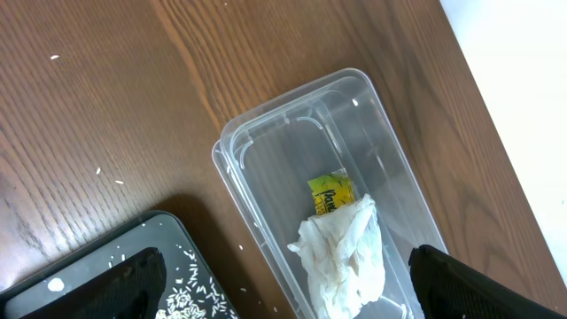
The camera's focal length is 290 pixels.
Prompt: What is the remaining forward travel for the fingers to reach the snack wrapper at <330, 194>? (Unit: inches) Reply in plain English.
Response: The forward offset of the snack wrapper at <330, 194> from the gripper's fingertips along the approach axis is 7.7 in.

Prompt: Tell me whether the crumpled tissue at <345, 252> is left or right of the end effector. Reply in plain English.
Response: With respect to the fingers, the crumpled tissue at <345, 252> is located on the right.

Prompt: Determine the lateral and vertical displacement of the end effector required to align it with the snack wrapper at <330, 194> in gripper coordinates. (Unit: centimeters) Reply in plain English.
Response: To center the snack wrapper at <330, 194> on the tool axis, the gripper moves 5.0 cm to the right and 9.9 cm down.

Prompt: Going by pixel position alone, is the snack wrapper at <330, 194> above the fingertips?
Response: Yes.

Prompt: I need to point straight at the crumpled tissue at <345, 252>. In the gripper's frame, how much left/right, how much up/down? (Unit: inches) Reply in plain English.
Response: The in-plane displacement from the gripper axis to the crumpled tissue at <345, 252> amounts to 2.5 in to the right and 5.8 in down.

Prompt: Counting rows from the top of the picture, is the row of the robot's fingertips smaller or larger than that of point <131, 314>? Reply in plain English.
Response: The row number is smaller for the robot's fingertips.

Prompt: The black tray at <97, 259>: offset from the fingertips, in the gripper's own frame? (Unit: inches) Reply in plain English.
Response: The hand-frame displacement from the fingertips to the black tray at <97, 259> is 6.9 in to the left, 5.1 in down and 5.1 in forward.

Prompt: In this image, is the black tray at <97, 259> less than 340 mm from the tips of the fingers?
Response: yes

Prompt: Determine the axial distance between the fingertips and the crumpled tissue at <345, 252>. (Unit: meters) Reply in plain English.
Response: The gripper's remaining advance to be level with the crumpled tissue at <345, 252> is 0.156 m.

